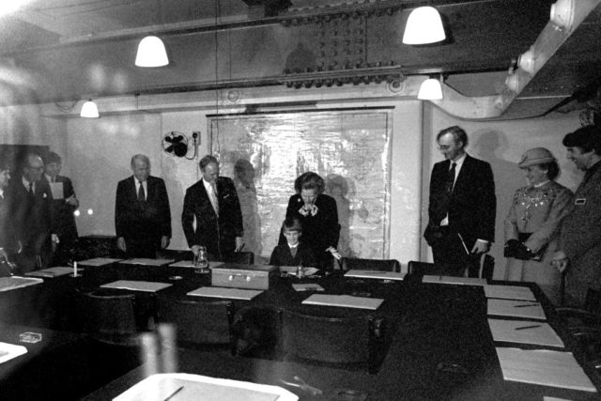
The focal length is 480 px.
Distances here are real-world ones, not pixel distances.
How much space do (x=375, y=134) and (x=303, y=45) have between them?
1.70 m

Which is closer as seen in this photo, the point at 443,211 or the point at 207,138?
the point at 443,211

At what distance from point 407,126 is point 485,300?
8.68 ft

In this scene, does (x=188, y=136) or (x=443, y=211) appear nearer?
(x=443, y=211)

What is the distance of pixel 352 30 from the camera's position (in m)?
3.28

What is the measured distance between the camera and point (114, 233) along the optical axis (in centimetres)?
630

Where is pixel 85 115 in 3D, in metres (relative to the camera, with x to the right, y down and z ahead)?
(-2.10, -0.84, 4.74)

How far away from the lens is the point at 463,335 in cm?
183

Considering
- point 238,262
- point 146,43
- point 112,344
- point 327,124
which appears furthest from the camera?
point 327,124

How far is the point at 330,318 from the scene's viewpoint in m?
1.87

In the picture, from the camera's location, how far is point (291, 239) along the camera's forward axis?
11.3ft

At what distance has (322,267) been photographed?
11.7 ft

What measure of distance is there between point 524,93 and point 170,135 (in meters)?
3.94

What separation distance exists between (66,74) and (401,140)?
3.18 m

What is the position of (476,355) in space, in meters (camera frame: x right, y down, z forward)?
(0.58, 0.51, 1.61)

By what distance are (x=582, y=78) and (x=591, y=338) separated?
150 cm

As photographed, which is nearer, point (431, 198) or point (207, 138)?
point (431, 198)

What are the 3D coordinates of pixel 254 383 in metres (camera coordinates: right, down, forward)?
(-0.12, 0.48, 1.27)

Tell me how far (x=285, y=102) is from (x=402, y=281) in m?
2.79

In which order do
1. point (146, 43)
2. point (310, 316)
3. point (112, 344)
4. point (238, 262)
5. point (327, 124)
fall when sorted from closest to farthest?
point (310, 316), point (112, 344), point (146, 43), point (238, 262), point (327, 124)

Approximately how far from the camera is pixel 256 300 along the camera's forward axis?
241cm

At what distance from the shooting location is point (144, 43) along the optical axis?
2.98m

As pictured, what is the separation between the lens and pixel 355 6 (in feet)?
10.3
